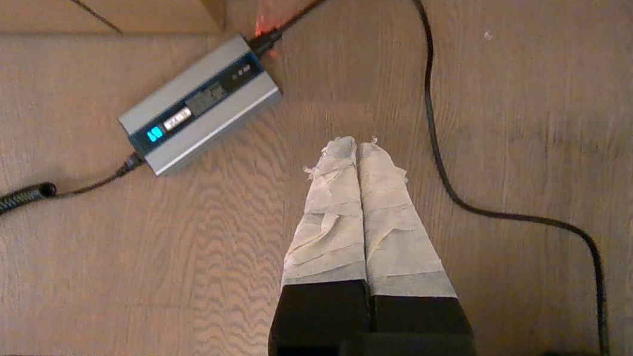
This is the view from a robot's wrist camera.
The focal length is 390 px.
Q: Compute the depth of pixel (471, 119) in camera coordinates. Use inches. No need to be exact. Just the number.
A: 23
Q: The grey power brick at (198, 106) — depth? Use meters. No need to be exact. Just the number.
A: 0.55
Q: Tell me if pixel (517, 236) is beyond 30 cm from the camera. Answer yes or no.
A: yes
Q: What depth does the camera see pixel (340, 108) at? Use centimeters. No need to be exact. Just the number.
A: 60
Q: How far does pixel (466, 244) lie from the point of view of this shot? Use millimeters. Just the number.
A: 600
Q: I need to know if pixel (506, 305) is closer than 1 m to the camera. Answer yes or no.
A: yes
